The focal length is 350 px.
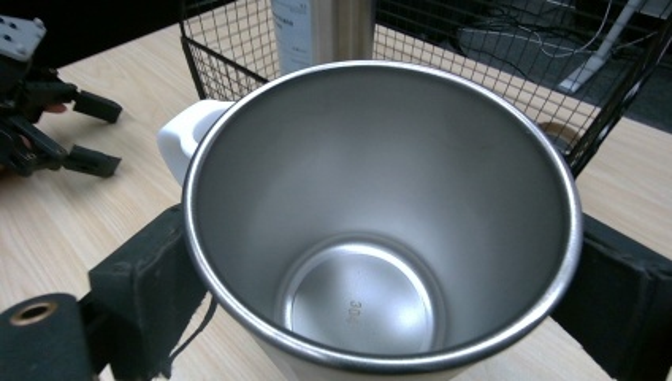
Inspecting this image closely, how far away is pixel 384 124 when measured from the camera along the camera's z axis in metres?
0.102

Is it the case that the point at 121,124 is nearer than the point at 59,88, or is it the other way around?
the point at 59,88

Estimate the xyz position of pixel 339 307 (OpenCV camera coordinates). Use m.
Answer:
(0.001, 0.038, 0.113)

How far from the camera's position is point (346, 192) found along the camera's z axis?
0.118m

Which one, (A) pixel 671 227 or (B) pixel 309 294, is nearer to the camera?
(B) pixel 309 294

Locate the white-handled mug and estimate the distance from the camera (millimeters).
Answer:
[379, 215], 122 millimeters

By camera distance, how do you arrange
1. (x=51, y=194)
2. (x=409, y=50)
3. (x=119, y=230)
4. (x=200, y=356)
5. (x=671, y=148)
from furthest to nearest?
(x=409, y=50) → (x=671, y=148) → (x=51, y=194) → (x=119, y=230) → (x=200, y=356)

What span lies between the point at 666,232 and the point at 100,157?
500 mm

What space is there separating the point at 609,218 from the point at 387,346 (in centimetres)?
30.1

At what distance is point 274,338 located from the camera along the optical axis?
0.168ft

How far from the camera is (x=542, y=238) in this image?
0.075 m

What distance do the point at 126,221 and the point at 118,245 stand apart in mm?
24

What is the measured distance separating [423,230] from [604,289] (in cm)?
5.4

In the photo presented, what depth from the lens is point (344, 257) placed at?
127mm

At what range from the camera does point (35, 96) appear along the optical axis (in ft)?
1.042

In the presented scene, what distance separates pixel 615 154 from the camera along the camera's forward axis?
13.90 inches

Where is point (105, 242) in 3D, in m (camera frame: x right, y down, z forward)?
(-0.191, 0.043, 0.285)

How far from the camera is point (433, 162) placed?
103 millimetres
